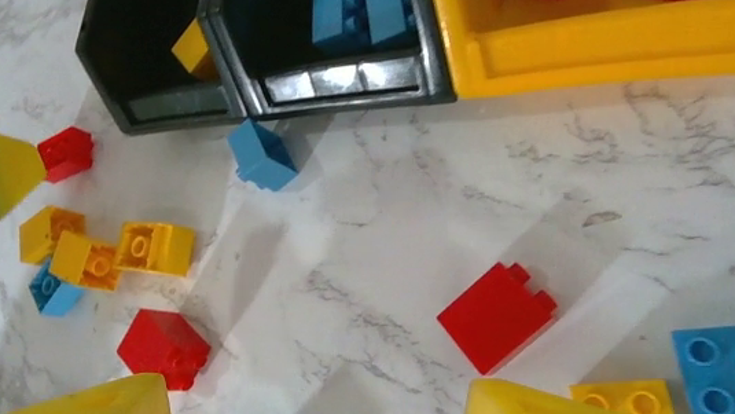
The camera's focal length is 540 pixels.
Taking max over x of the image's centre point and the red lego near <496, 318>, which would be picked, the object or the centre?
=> The object
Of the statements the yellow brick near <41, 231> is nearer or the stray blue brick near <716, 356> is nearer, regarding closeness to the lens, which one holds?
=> The stray blue brick is nearer
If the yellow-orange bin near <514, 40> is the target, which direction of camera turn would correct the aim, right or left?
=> Right
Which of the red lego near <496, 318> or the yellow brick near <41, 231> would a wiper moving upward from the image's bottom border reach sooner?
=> The red lego
